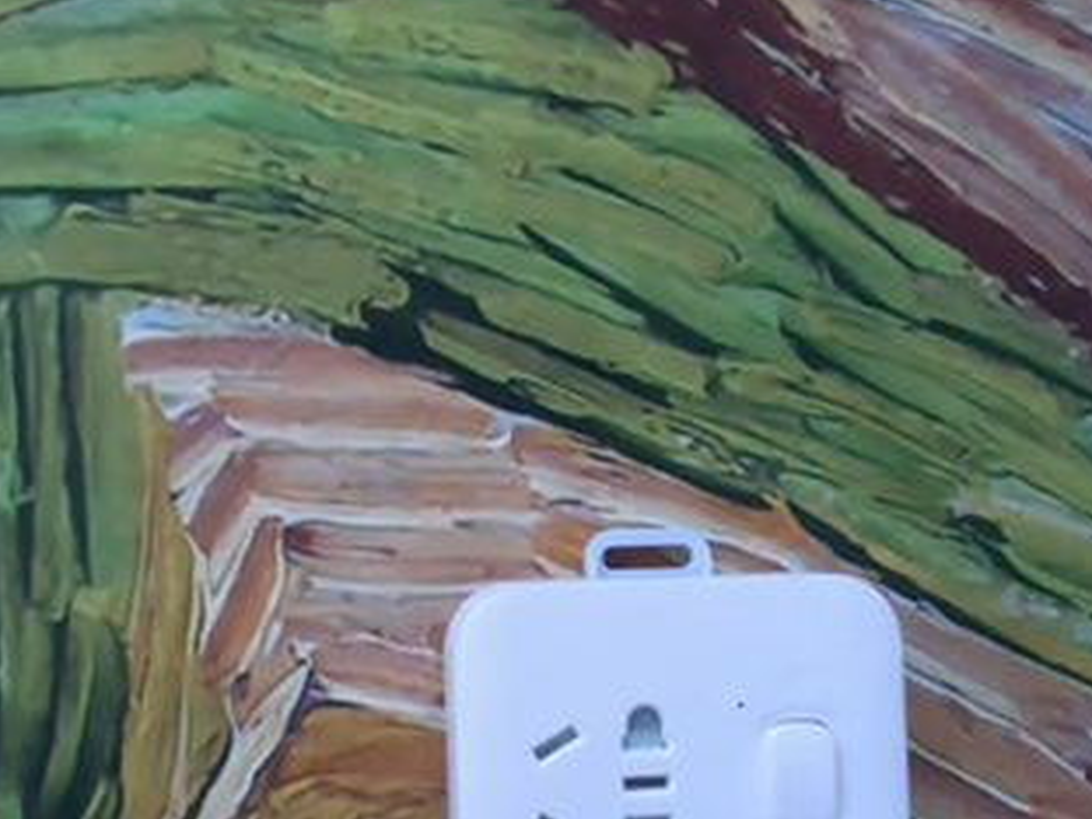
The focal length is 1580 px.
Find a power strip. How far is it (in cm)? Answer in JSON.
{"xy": [673, 694], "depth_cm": 24.5}
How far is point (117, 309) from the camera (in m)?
0.261
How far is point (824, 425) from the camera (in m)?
0.277
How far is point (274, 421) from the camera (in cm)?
26.5
